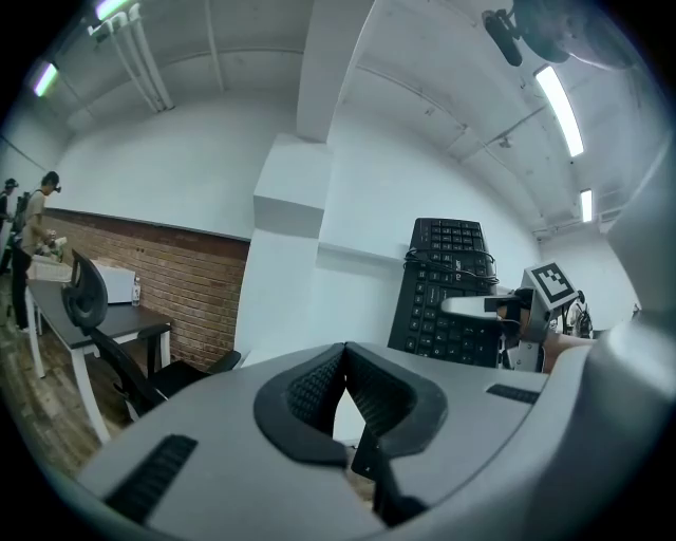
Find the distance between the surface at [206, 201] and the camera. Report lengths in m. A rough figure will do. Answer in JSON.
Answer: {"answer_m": 0.89}
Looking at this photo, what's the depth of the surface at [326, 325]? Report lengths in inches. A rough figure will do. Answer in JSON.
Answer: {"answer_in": 44}
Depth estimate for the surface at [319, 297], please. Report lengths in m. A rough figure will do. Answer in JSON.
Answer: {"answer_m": 1.13}
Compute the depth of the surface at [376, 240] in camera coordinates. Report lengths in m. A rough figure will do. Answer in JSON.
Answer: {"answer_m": 1.10}
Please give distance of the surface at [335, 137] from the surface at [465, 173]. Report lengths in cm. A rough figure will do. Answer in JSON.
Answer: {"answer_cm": 168}
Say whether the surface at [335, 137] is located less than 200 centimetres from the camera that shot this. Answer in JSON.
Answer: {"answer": true}
